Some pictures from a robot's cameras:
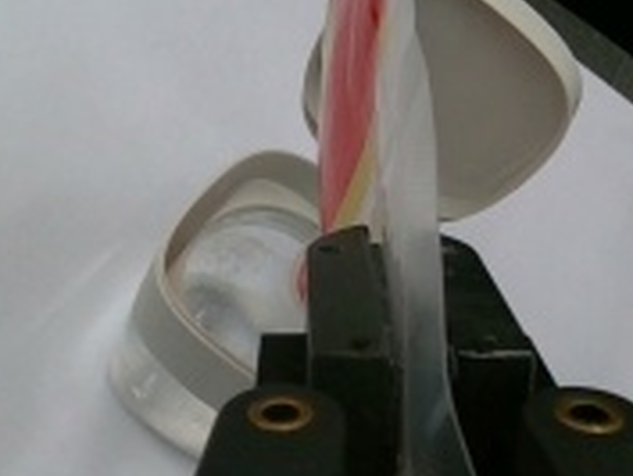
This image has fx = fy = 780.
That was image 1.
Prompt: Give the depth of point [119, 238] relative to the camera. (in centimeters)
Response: 33

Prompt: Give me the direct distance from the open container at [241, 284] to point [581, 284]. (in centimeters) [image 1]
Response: 19

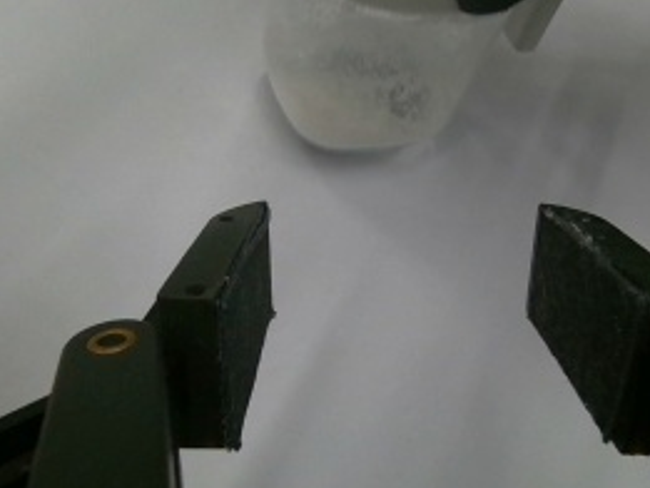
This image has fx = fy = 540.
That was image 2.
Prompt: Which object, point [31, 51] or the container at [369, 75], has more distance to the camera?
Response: point [31, 51]

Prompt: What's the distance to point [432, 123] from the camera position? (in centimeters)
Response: 21

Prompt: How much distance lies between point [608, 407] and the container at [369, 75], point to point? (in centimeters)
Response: 14

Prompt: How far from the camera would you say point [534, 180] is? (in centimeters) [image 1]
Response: 43

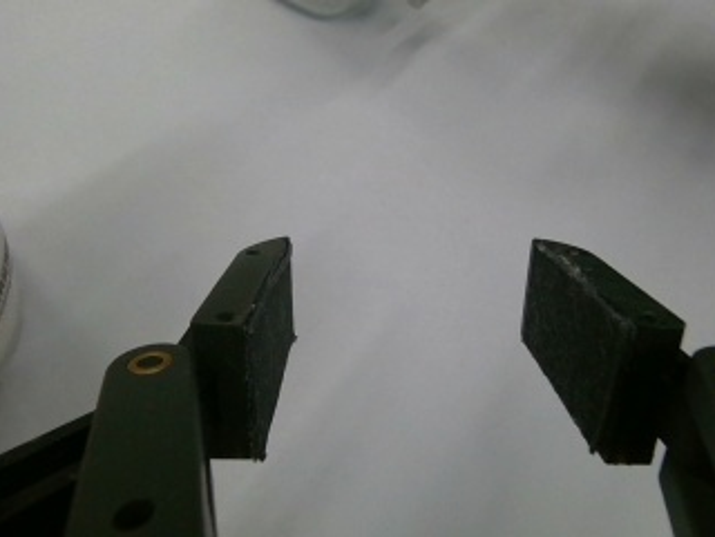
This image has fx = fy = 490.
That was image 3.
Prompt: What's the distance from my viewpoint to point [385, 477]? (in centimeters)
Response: 17

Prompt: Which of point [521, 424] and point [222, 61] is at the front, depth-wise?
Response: point [521, 424]

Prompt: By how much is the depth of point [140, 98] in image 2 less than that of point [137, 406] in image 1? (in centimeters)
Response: 7

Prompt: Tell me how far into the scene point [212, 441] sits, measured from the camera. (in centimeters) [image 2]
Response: 8

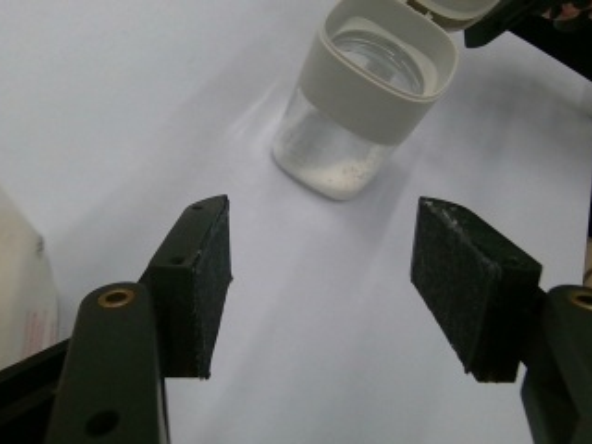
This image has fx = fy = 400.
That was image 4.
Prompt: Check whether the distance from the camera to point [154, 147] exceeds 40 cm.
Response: no

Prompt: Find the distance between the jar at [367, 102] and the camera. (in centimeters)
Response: 20

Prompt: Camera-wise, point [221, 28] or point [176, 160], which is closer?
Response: point [176, 160]

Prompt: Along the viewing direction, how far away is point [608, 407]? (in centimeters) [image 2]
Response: 8

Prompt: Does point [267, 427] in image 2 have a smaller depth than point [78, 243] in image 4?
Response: yes

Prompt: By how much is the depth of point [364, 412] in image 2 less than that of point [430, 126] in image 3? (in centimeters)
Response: 7

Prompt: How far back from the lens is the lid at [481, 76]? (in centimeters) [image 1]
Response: 22

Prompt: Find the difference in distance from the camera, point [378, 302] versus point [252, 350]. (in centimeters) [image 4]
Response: 4

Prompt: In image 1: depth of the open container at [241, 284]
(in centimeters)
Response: 33

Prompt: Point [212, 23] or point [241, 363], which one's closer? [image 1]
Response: point [241, 363]

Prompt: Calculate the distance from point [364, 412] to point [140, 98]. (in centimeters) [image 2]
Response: 15

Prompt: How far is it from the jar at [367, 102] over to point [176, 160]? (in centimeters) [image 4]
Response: 13

